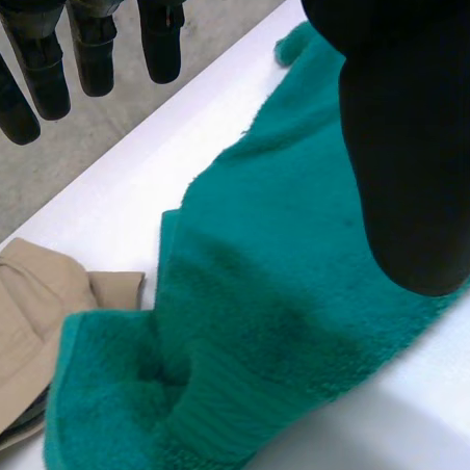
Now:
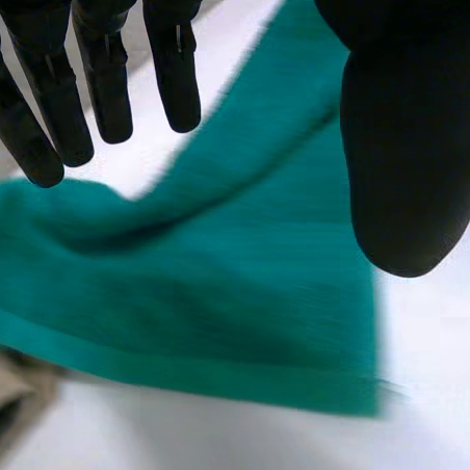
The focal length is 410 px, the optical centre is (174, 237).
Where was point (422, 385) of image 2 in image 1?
out of view
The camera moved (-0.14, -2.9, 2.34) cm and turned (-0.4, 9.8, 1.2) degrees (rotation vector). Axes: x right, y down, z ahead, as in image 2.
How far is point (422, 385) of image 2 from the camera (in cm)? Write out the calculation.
In image 1: out of view, so can't triangulate
Depth ~ 17.1 cm
